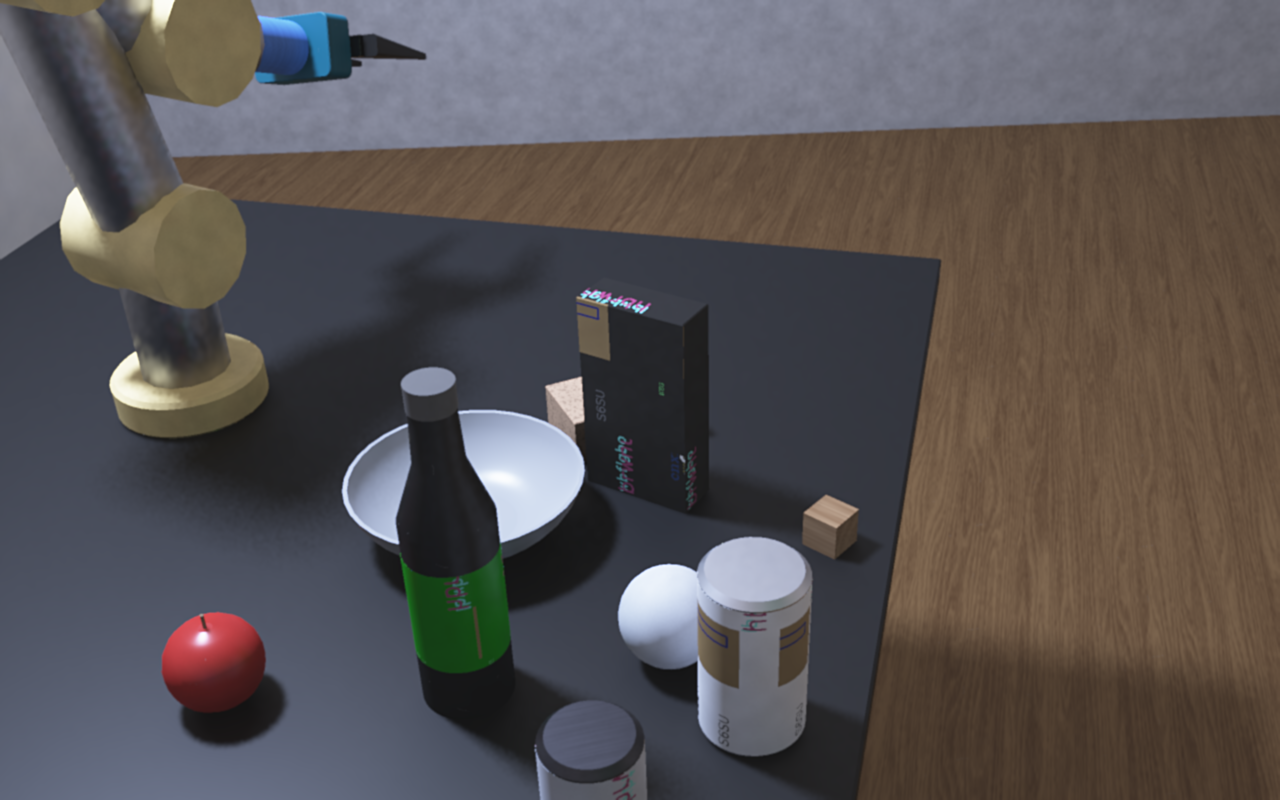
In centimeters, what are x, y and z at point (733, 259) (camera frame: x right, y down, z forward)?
(9.7, -14.5, 137.8)

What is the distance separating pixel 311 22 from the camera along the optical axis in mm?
1147

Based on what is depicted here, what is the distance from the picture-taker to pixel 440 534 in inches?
30.01

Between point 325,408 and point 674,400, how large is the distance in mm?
356

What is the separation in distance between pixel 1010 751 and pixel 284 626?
3.718 ft

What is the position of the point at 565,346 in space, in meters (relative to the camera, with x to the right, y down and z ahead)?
(-0.069, -0.050, 1.235)

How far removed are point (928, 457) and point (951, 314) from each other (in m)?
0.529

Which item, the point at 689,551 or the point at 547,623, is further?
the point at 689,551

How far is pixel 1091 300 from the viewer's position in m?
2.764

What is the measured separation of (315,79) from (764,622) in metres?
0.687

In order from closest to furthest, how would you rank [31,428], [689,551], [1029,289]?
[689,551] → [31,428] → [1029,289]

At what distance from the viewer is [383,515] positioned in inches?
39.24

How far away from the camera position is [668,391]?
0.960 meters

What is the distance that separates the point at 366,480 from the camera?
1.006 m

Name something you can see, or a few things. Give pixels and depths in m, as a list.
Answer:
- ball (661,617): 0.831 m
- bottle (452,559): 0.770 m

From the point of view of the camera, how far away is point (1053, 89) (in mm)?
3573

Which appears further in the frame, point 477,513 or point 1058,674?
point 1058,674

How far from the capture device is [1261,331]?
263.4 centimetres
